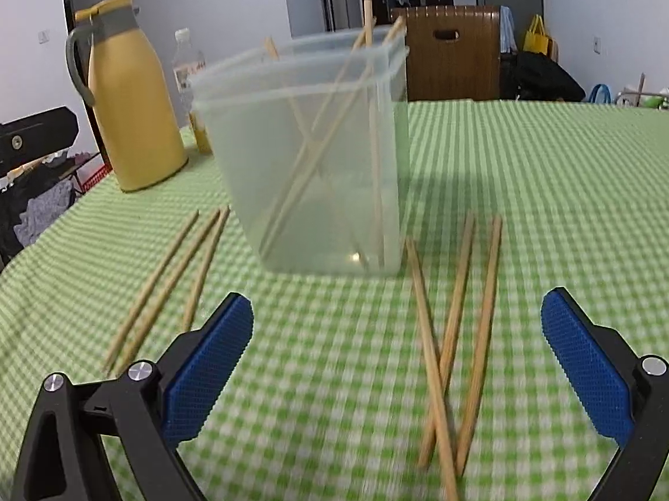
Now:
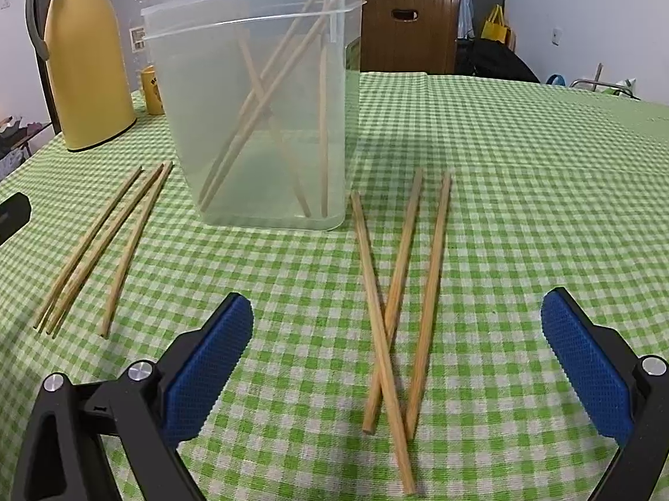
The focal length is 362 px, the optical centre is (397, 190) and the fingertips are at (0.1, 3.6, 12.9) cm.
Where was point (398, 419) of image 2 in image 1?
[449, 457]
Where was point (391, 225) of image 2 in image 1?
[445, 272]
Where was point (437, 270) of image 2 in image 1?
[488, 316]
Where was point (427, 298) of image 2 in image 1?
[479, 344]
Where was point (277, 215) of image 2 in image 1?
[335, 264]
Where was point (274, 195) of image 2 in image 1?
[332, 245]
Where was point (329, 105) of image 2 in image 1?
[380, 157]
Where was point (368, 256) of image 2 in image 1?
[424, 303]
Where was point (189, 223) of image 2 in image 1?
[251, 272]
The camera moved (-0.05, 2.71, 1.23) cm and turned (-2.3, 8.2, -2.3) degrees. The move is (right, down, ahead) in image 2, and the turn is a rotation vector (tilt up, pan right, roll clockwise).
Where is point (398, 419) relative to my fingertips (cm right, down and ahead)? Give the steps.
In image 1: (449, 457)
Lens distortion: too large to triangulate
Depth by eye ≈ 14.0 cm
Right of the camera ≈ 0.0 cm
Down from the camera ≈ 10.4 cm
From the fingertips = (right, down, depth) − fingertips = (0.0, 10.4, 14.0) − (0.1, 3.6, 12.9) = (-0.1, 6.8, 1.1) cm
If I closed now, would that point be between the fingertips? no
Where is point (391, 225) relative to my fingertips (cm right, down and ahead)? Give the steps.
In image 1: (445, 272)
Lens distortion: small
Without the rotation = (445, 272) rotated by (2.3, -8.2, 2.3) degrees = (390, 257)
Shift in y = 257 − 225 = 32 px
Pixels from centre = 257 − 190 = 67 px
Depth = (focal length × move down − pixels from centre × move ahead) ÷ shift = (362 × 2.71 − 67 × 1.23) ÷ 32 = (981.02 − 82.41) ÷ 32 = 898.61 ÷ 32 = 28.1 cm
Right of the camera = (x − centre x) × depth ÷ focal length = (391 − 397) × 28.1 ÷ 362 = -0.5 cm
Down from the camera = (y − centre y) × depth ÷ focal length = (225 − 190) × 28.1 ÷ 362 = 2.7 cm
From the fingertips = (right, down, depth) − fingertips = (-0.5, 2.7, 28.1) − (0.1, 3.6, 12.9) = (-0.6, -0.9, 15.2) cm
If I closed now, would that point be between the fingertips? no
